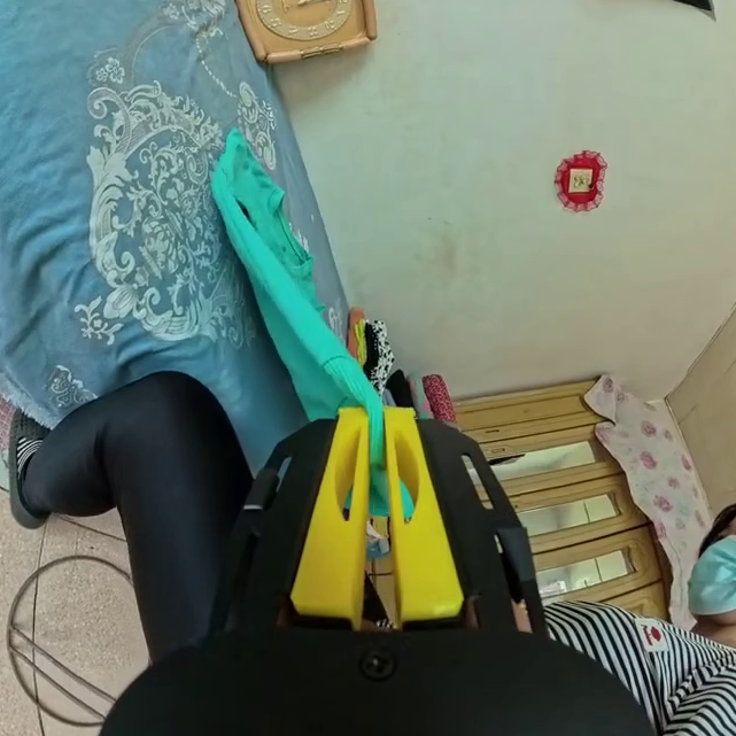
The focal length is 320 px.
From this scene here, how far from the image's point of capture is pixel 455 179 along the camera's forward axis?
147.6 cm

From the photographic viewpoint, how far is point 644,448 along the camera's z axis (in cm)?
212.5

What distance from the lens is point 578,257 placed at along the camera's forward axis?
1779 millimetres

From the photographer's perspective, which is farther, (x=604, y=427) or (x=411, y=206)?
(x=604, y=427)

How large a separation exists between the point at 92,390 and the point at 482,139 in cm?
175.3

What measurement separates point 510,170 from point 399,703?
1.90 meters

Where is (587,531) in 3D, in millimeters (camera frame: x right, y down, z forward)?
(1748, 1221, 1951)

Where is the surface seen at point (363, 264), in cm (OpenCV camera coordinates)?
(-2.8, -60.9, 185.9)

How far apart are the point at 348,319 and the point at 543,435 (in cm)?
191.9

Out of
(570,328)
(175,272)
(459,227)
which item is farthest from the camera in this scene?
(570,328)

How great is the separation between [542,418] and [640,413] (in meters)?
1.05

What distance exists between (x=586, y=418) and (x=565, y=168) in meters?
2.09

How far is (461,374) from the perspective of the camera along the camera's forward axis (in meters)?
2.70

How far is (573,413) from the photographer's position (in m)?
2.54

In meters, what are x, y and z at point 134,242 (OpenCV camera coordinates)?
(-0.321, -0.186, 0.368)

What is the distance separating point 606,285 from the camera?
1.92 metres

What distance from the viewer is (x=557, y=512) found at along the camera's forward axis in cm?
211.7

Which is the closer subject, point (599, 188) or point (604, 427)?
point (599, 188)

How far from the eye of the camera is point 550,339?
7.748ft

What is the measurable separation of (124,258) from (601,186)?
213.0cm

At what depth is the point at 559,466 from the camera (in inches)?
91.51

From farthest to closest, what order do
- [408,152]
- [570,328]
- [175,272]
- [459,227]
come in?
1. [570,328]
2. [459,227]
3. [408,152]
4. [175,272]

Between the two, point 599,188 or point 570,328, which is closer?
point 599,188
